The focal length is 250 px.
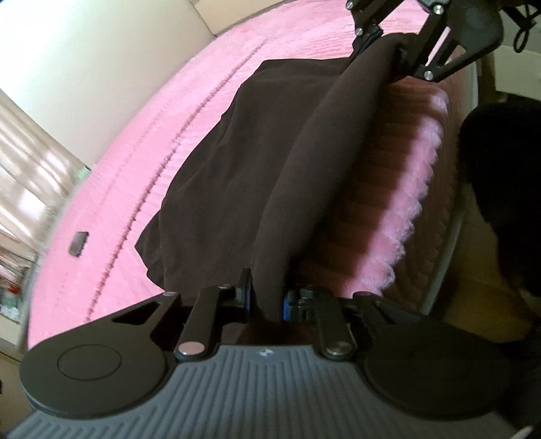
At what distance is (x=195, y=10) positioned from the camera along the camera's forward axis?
1169 millimetres

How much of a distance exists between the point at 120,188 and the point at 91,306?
289mm

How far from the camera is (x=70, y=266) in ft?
1.60

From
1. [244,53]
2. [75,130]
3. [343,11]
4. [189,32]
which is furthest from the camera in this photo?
[189,32]

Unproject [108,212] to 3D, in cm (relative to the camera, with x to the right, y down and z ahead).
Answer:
(-33.6, -0.7, 46.9)

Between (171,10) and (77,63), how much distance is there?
2.131ft

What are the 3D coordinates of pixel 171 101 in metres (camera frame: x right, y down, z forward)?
(-0.293, -0.358, 0.695)

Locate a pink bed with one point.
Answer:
(142, 142)

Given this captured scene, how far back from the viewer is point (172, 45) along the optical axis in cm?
119.2

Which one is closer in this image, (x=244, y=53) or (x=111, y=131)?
(x=244, y=53)

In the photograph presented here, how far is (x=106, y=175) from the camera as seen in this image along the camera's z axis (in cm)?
70.5

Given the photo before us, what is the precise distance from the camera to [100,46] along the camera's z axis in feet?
3.01

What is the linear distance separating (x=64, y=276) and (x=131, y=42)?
127.5cm

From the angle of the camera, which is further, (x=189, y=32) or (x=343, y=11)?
(x=189, y=32)

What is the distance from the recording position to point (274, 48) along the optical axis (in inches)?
17.93

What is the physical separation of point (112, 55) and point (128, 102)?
1.040 feet

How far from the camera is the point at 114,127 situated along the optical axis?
1.16m

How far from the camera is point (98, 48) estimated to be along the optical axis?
0.92 meters

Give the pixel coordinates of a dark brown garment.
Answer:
(256, 162)
